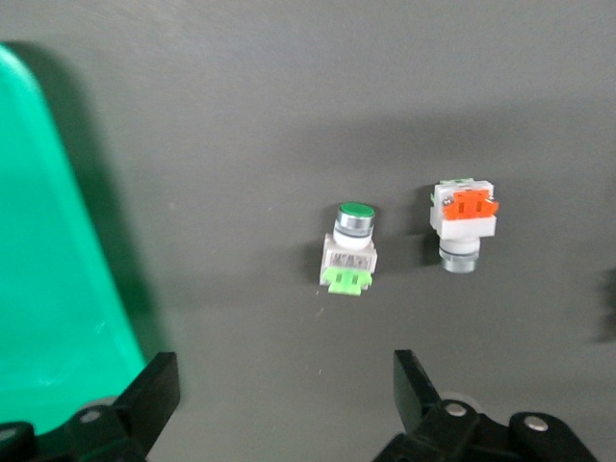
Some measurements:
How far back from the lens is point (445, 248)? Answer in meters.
0.268m
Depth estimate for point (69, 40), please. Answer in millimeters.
231mm
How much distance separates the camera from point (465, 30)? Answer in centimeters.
23.0cm
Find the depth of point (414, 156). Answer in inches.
10.3in
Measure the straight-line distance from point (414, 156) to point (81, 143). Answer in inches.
9.2in
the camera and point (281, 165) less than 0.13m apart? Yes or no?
no
